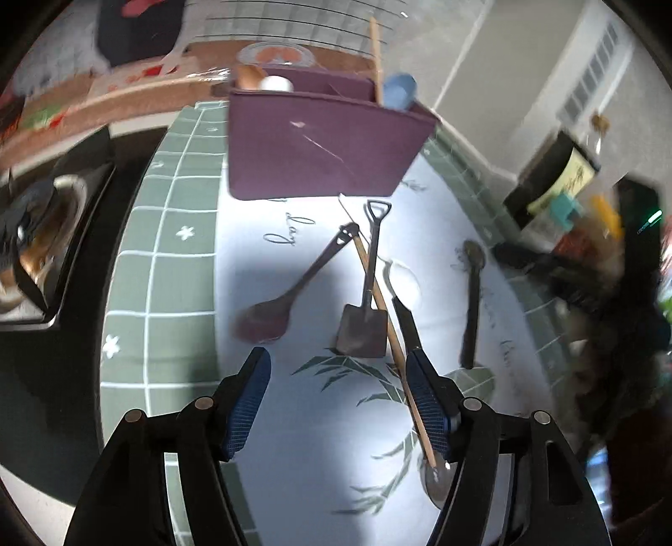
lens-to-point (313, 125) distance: 17 cm
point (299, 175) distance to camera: 21 cm
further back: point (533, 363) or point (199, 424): point (533, 363)
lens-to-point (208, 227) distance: 19 cm
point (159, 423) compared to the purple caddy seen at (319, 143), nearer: point (159, 423)
